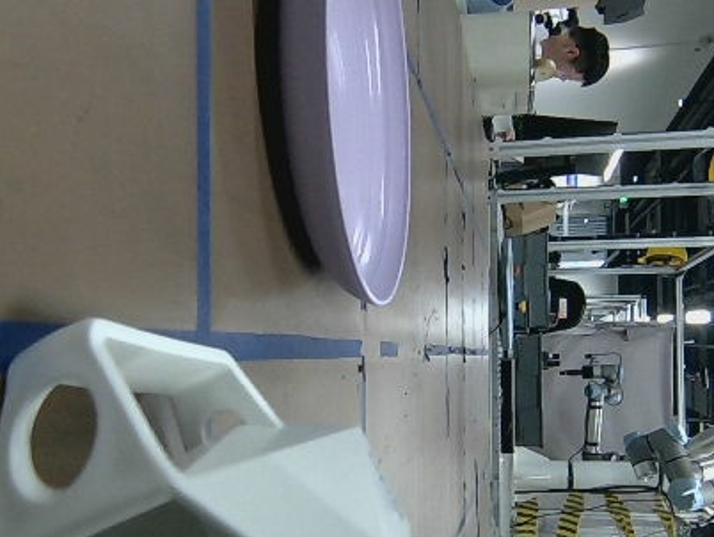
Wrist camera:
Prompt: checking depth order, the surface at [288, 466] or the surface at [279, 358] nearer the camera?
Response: the surface at [288, 466]

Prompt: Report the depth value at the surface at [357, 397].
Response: 45.7 centimetres

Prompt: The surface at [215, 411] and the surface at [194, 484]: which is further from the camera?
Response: the surface at [215, 411]

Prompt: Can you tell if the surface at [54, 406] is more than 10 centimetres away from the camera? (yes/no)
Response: yes

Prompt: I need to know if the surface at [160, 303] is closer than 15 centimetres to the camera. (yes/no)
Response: no

